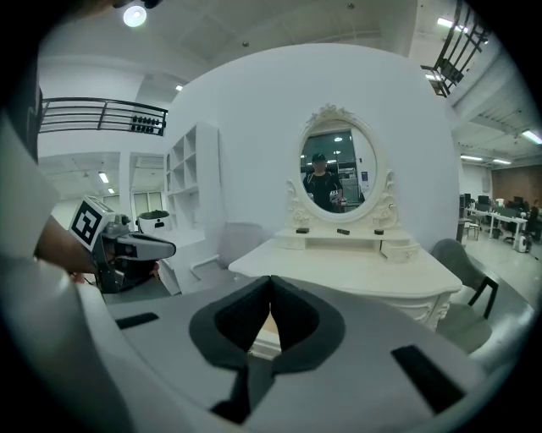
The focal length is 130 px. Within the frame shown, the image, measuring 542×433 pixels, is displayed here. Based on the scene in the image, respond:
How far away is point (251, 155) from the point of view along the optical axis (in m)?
0.956

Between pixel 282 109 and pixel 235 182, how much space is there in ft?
2.264

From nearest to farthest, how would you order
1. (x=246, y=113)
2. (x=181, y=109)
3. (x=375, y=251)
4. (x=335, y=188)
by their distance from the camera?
(x=375, y=251) → (x=335, y=188) → (x=246, y=113) → (x=181, y=109)

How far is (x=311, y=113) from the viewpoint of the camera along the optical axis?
0.669 metres

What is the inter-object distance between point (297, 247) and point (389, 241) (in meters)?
0.467

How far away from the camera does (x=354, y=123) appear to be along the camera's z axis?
21.80 inches

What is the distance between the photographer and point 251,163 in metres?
0.966

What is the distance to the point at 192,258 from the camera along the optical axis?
0.947 meters

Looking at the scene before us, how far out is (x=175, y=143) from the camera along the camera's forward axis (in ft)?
4.021

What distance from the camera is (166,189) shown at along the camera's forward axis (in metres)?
1.502

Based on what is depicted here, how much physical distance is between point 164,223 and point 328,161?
7.869 ft

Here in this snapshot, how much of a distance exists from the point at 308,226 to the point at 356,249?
305 mm

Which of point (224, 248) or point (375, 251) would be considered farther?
point (224, 248)

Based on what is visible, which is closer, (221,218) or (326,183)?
(326,183)

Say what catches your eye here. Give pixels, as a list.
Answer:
- mirror (338,173)

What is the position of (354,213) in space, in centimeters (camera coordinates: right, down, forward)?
(45.8, -1.0, 64.4)

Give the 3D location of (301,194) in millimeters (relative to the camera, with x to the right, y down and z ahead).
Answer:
(175, -130, 762)

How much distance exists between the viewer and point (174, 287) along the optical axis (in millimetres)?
1101
